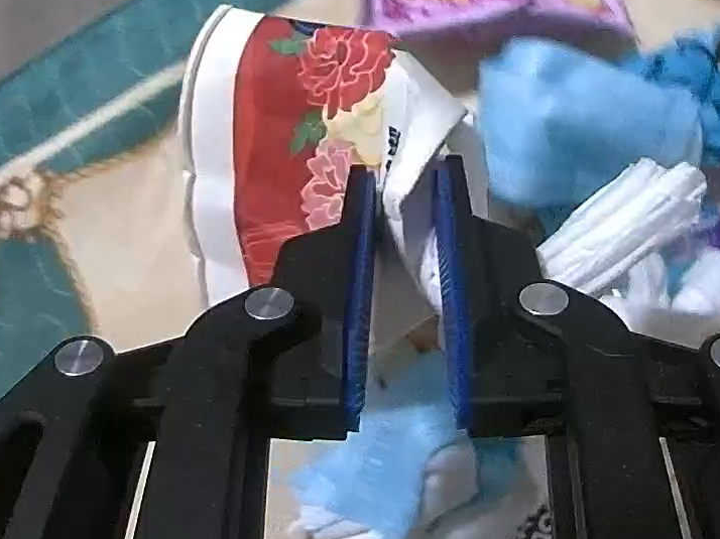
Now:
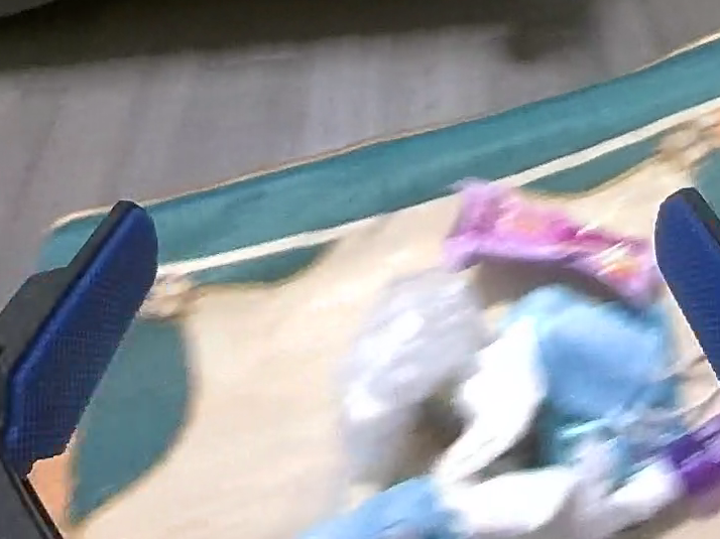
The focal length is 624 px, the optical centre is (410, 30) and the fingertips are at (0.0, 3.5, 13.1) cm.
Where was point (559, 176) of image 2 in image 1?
out of view
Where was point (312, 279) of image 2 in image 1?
[195, 124]
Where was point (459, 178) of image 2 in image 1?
out of view
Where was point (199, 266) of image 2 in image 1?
[50, 151]
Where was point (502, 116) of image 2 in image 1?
out of view
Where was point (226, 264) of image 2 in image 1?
[83, 137]
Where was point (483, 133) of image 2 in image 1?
out of view
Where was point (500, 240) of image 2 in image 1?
[425, 13]
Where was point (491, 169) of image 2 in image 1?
out of view
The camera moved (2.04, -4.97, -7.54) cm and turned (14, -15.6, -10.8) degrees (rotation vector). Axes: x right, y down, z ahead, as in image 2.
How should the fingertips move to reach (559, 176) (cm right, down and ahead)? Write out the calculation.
Same point in image 1: out of view, so can't triangulate
Depth ≈ 34.3 cm
Right of the camera ≈ 8.5 cm
Down from the camera ≈ 8.4 cm
Offset = (right, down, depth) − fingertips = (8.5, 8.4, 34.3) − (0.0, 3.5, 13.1) = (8.5, 4.9, 21.2) cm
Between the fingers? no
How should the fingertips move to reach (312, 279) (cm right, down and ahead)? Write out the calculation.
Same point in image 1: (195, 124)
Lens distortion: too large to triangulate
Depth ≈ 32.5 cm
Right of the camera ≈ -5.5 cm
Down from the camera ≈ 13.9 cm
Offset = (right, down, depth) − fingertips = (-5.5, 13.9, 32.5) − (0.0, 3.5, 13.1) = (-5.5, 10.4, 19.4) cm
Between the fingers? no
